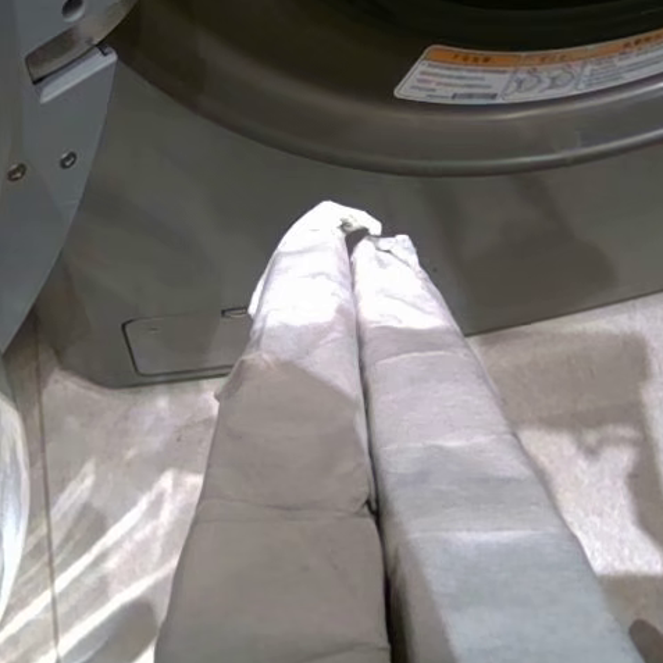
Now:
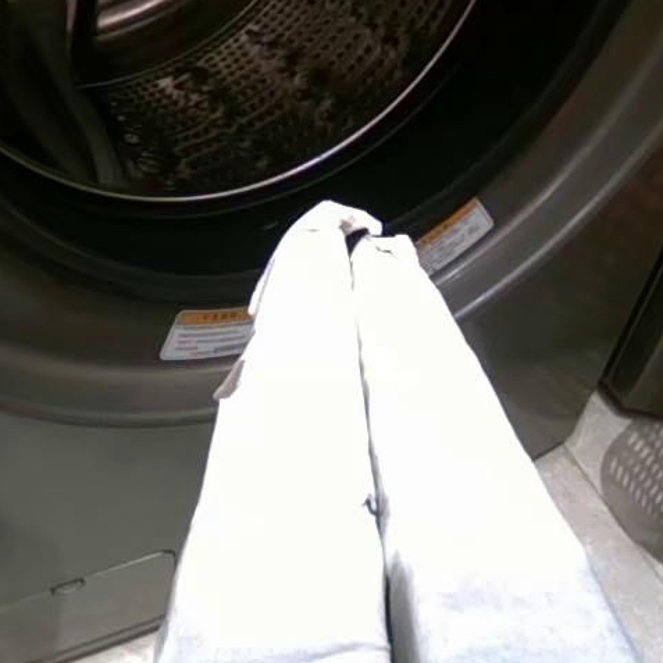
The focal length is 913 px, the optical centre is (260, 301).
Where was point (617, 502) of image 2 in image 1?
out of view
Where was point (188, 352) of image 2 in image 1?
[424, 93]
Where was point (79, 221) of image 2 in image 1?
out of view
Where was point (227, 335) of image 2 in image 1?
[471, 81]
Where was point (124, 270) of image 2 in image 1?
out of view
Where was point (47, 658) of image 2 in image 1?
[197, 370]
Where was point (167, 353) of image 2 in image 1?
[402, 91]
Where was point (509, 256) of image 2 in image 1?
out of view
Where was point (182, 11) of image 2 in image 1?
out of view
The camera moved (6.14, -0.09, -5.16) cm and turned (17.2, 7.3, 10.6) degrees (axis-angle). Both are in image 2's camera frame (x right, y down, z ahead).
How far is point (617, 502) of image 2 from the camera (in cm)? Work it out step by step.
In image 1: out of view, so can't triangulate
Depth ~ 86.8 cm
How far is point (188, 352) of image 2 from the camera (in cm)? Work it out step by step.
In image 1: (424, 93)
Lens distortion: small
Corrected for the turn = (424, 93) rotated by (-17.2, -7.3, -10.6) degrees = (289, 355)
Parallax in x = 289 - 188 = 101 px
Pixels from centre = 289 - 260 = 29 px
Depth = (focal length * move right - pixels from centre * move ahead) / parallax = (913 * 6.14 - 29 * (-5.16)) / 101 = (5605.82 - (-149.64)) / 101 = 5755.46 / 101 = 57.0 cm
